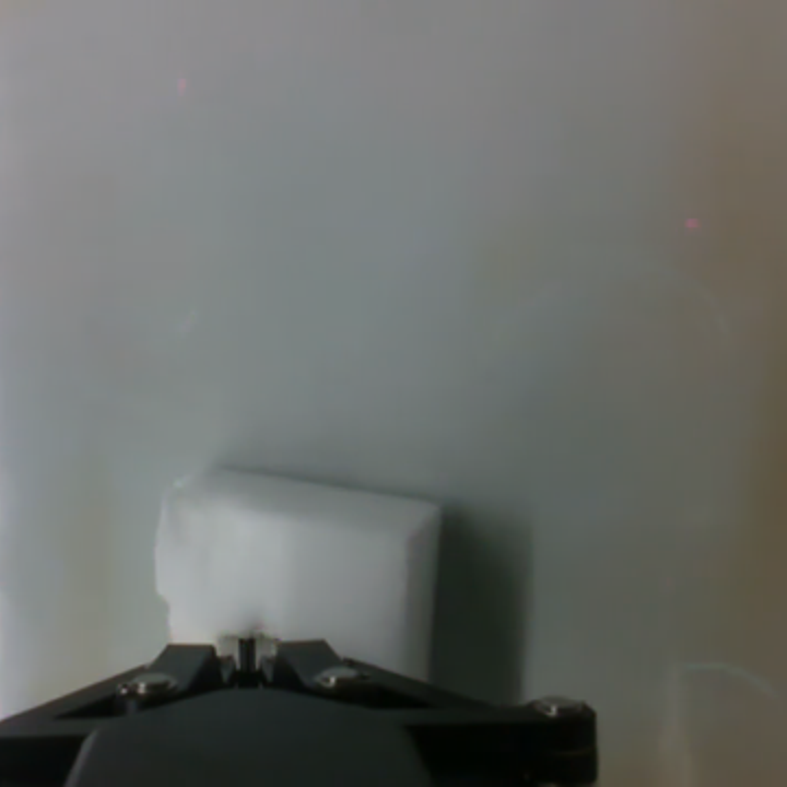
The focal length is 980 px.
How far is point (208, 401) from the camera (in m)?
0.272
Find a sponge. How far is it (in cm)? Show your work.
Pixel: (291, 558)
Opposite edges: (155, 549), (432, 591)
Span in pixels = √((432 − 155)² + (591 − 549)²) = 280 px
Actual span ≈ 7.3 cm
Depth = focal length × actual span / span in pixels = 980 × 7.3 / 280 = 25.6 cm
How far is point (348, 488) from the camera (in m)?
0.262
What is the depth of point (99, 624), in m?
0.293
